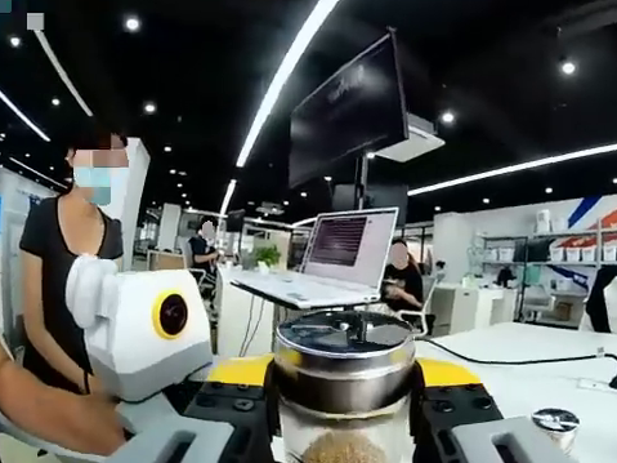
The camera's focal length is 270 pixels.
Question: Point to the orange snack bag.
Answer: No orange snack bag in this image.

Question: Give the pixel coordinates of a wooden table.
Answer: Not in this picture.

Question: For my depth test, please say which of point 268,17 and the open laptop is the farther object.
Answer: Point 268,17.

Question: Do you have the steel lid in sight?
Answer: Yes.

